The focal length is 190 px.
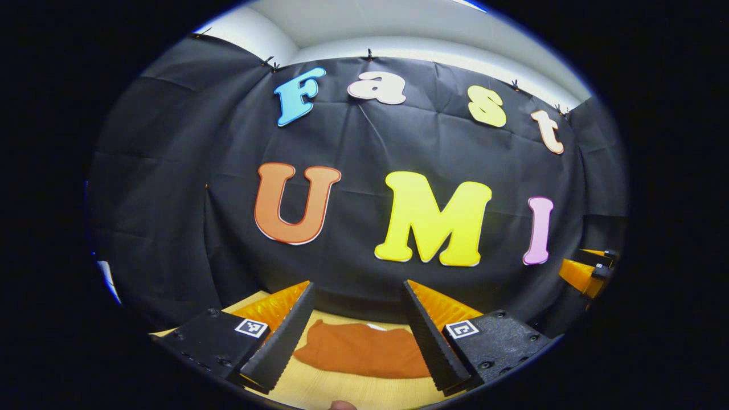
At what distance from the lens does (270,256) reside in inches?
26.79

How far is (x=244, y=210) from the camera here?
69.7 centimetres

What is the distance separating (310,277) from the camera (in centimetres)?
65.9

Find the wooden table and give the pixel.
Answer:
(342,390)

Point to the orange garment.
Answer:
[364,349]
